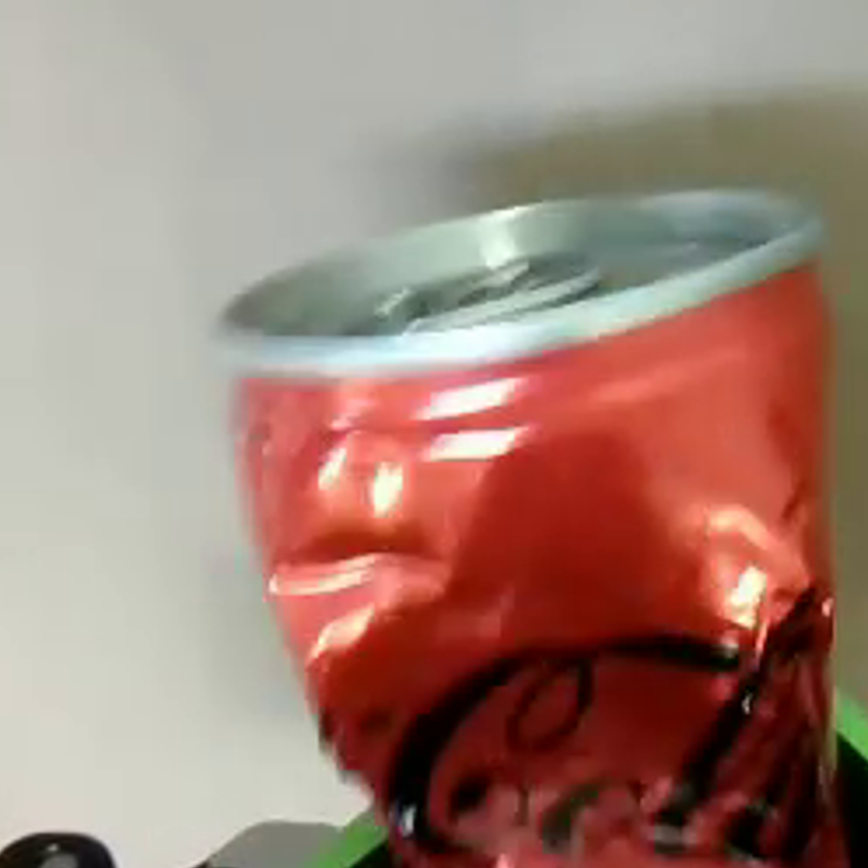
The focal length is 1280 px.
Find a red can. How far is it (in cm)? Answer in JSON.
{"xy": [533, 428], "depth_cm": 10.3}
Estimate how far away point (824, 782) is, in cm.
11.3
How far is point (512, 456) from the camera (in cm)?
10.4
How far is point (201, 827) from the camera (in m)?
0.19
